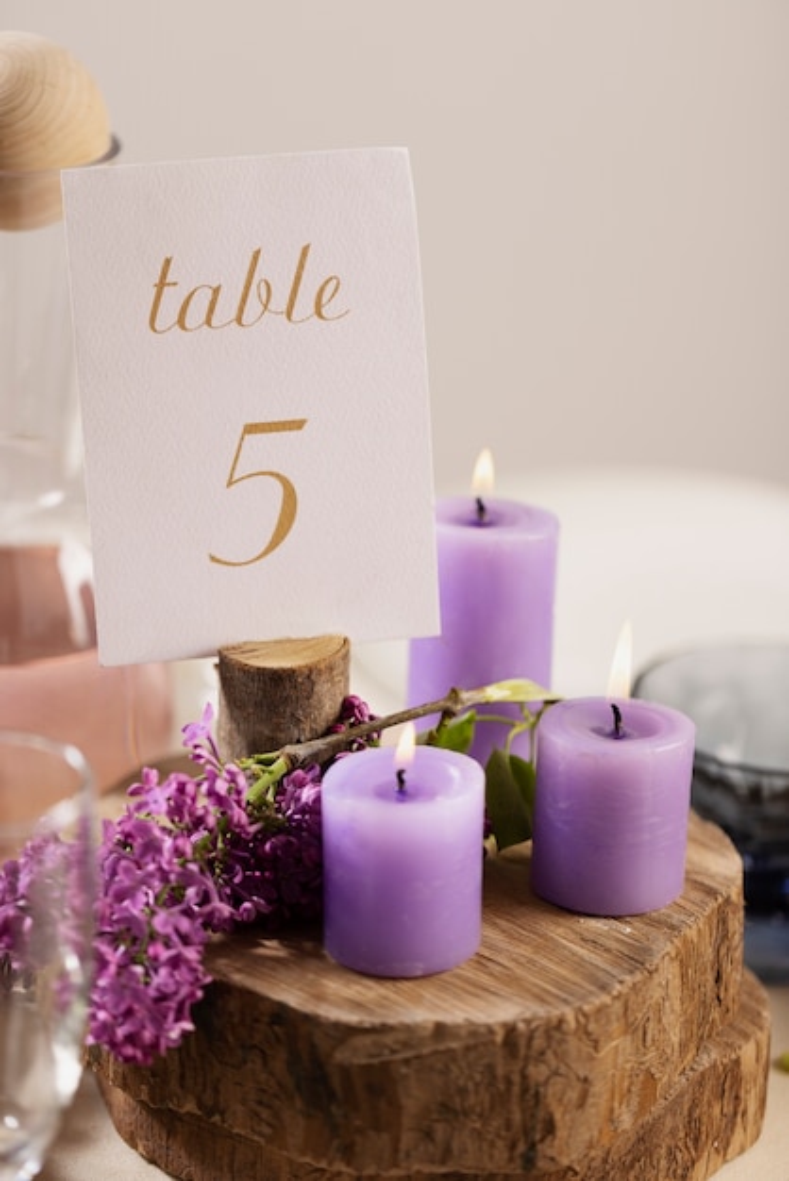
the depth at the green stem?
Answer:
Around 847 mm
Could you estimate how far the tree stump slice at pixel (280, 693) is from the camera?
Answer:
Around 846 mm
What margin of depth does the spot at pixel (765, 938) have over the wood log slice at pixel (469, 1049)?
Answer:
Around 169 mm
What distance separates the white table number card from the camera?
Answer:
Around 843 mm
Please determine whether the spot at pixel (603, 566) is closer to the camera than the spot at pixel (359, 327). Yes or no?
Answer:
No
